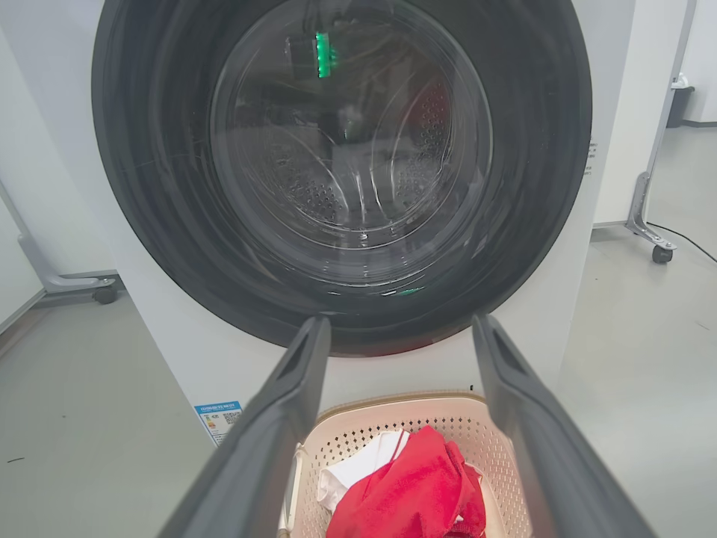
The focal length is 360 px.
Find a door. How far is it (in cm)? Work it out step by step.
Location: (163, 187)
Endpoints: (107, 178), (580, 178)
Size in pixels = 580 − 107 = 473 px
Physical size ≈ 45.1 cm
Distance from the camera = focal length × physical size ÷ size in pixels = 360 × 45.1 ÷ 473 = 34.3 cm
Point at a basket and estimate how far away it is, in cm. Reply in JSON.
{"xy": [358, 430], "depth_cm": 49.4}
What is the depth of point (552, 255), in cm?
45.6
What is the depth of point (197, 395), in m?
0.499
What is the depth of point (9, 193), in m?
0.864
